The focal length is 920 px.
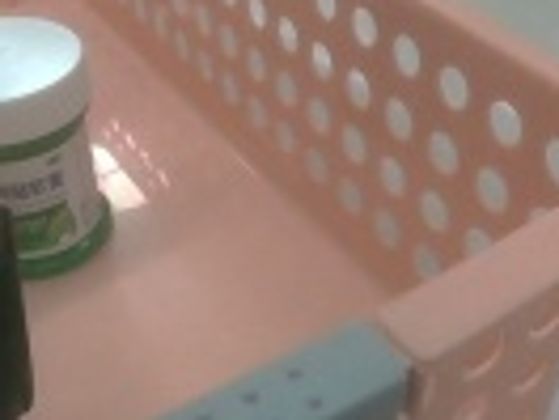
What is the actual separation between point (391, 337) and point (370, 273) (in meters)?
0.12

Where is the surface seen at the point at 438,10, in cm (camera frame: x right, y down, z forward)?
(3.2, -4.0, 18.2)

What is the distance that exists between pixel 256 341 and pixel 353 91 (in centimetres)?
6.5

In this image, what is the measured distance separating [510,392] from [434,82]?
2.55 inches

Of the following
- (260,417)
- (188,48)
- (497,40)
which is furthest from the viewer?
(188,48)

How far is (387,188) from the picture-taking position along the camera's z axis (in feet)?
0.71

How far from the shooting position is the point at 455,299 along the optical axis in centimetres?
12.1

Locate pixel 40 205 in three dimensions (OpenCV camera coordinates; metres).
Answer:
(-0.058, -0.001, 0.229)

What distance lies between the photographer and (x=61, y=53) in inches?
8.71

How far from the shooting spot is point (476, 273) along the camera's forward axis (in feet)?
0.41

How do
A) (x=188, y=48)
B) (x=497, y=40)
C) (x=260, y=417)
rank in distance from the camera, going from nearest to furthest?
(x=260, y=417) < (x=497, y=40) < (x=188, y=48)

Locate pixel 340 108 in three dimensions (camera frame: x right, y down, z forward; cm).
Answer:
(1.5, -2.5, 22.3)

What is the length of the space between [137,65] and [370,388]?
229 mm

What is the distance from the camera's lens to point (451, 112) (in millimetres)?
188

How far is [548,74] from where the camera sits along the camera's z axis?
0.533 ft

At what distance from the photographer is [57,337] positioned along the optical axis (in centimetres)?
22.9

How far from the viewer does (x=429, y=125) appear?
196 mm

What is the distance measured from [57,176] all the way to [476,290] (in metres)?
0.13

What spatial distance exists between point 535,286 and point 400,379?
0.03 metres

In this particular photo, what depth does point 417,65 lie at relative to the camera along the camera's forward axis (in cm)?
19.3

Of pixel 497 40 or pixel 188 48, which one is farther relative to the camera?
pixel 188 48
